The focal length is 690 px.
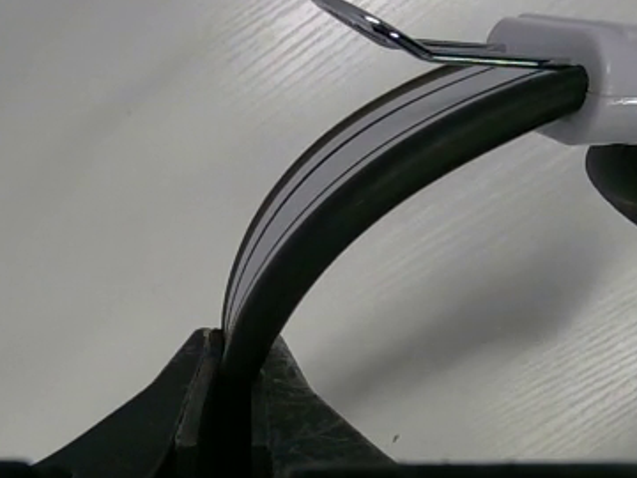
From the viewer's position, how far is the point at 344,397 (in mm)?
310

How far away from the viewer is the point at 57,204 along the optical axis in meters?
0.311

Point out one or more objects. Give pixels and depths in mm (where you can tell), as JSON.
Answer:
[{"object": "thin black headband", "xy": [305, 215], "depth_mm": 111}, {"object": "metal wire", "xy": [459, 52]}]

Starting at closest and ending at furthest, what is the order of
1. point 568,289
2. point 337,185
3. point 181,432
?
1. point 181,432
2. point 337,185
3. point 568,289

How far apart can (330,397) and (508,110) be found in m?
0.228

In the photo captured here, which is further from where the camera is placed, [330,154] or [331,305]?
[331,305]

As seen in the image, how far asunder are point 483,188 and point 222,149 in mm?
116

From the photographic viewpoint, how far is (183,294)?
1.019 feet

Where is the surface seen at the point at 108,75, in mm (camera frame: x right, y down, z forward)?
(-95, -74, 310)

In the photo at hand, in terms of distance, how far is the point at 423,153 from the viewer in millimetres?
104

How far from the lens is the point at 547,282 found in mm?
308

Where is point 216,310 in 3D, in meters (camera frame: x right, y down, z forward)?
(-0.046, 0.032, 0.310)

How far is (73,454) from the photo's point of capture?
0.261 feet

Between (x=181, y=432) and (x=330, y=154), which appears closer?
(x=181, y=432)

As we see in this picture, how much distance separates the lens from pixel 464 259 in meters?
0.309

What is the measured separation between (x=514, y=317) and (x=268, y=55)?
0.518ft

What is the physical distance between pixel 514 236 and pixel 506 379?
2.48 inches

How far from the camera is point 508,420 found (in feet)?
1.015
